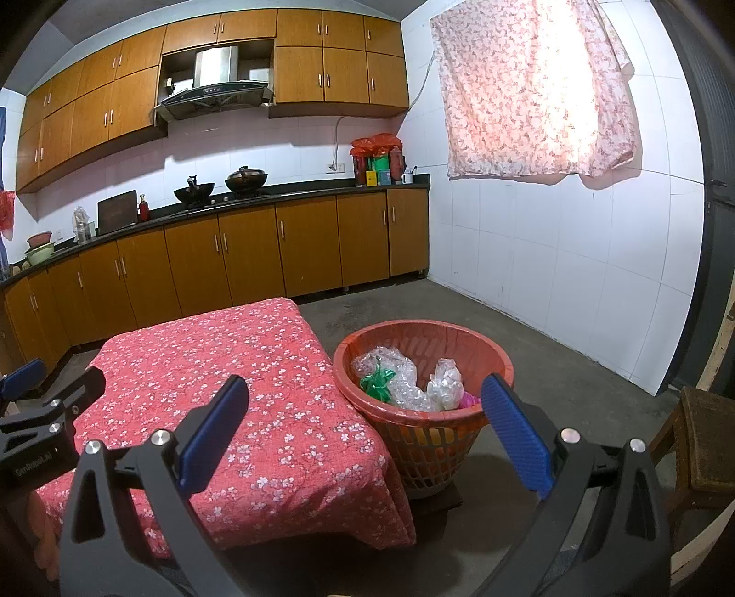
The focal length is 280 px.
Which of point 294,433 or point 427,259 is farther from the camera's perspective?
point 427,259

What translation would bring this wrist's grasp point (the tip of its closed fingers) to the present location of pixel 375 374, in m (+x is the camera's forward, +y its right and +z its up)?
(0.288, 0.012, -0.076)

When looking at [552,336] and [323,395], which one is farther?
[552,336]

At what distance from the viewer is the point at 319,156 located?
2.17 metres

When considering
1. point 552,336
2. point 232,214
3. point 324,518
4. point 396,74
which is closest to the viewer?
point 324,518

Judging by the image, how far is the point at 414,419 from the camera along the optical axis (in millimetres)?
298

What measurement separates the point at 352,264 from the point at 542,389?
4.862 ft

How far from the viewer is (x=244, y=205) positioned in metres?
1.58

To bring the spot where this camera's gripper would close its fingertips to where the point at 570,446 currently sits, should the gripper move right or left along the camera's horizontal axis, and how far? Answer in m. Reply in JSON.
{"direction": "right", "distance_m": 0.059}

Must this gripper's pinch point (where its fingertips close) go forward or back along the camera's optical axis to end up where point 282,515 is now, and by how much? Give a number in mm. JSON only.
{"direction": "forward", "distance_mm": 79}

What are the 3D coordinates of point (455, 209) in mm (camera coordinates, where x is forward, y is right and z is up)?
(1832, 617, 633)

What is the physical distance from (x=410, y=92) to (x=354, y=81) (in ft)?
1.62

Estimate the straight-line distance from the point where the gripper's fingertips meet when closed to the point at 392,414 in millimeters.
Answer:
202

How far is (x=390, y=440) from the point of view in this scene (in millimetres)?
341

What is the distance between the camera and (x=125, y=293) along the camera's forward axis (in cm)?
137.4

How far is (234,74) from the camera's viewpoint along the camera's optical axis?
1.40m

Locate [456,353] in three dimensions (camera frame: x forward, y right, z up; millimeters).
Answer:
(527, 176, -104)

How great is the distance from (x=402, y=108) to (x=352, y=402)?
7.861 ft

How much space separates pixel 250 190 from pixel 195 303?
0.87 meters

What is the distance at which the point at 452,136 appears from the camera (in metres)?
1.61

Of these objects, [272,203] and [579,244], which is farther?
[272,203]

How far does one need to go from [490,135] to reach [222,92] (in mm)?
1749

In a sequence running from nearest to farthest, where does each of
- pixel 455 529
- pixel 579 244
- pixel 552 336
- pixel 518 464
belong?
pixel 518 464 → pixel 455 529 → pixel 579 244 → pixel 552 336

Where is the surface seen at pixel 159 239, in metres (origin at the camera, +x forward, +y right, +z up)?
(1.402, -1.301, 0.379)

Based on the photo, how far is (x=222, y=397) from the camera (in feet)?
0.29

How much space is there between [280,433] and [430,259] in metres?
2.11

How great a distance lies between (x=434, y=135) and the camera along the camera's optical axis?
1.80 m
